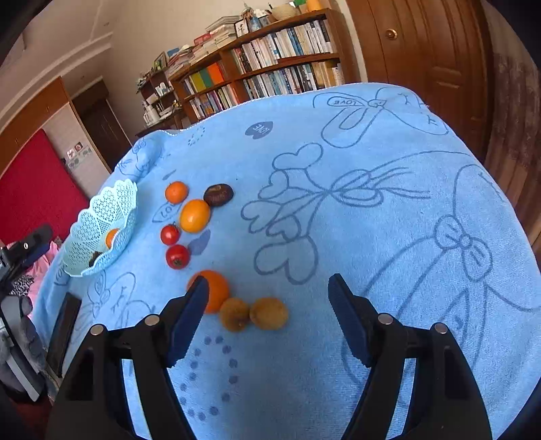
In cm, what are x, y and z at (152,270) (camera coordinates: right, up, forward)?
(-15.0, -6.1, 23.3)

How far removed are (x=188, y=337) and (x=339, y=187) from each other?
0.207 meters

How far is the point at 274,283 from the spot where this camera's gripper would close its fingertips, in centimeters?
4.7

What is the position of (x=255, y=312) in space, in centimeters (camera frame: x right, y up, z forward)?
(-1.0, -6.4, 14.1)

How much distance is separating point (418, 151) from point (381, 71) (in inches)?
42.92

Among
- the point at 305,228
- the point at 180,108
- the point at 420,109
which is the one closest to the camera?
the point at 305,228

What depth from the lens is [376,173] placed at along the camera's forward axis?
0.715ft

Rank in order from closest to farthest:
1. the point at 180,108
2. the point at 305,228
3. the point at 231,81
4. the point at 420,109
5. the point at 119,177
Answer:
1. the point at 305,228
2. the point at 420,109
3. the point at 119,177
4. the point at 231,81
5. the point at 180,108

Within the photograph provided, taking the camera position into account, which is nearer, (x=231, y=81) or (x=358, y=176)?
(x=358, y=176)

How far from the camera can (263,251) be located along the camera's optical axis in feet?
0.656

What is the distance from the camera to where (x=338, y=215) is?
0.651 ft

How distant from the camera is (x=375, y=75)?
0.872m

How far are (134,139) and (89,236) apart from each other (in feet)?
16.702

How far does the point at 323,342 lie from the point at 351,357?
0.94 inches

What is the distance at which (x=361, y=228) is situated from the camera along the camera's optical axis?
17.9cm

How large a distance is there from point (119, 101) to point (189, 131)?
4.612 m

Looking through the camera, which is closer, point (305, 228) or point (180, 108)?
point (305, 228)

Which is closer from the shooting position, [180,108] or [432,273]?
[432,273]

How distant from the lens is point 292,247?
192 millimetres

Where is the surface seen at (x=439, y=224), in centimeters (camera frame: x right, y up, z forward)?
(16.2, -0.1, 14.8)

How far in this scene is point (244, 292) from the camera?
6.95 inches

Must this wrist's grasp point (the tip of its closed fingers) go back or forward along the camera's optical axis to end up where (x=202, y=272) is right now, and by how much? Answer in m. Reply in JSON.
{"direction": "forward", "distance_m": 0.041}

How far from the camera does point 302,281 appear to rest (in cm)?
16.6

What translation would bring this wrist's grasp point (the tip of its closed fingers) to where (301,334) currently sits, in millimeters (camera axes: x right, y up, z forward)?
(23, -45, 7)

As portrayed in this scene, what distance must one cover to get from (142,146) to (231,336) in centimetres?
52.8

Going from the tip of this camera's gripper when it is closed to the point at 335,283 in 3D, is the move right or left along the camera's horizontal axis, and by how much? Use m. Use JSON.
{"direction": "right", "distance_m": 0.033}

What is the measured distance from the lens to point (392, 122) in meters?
0.269
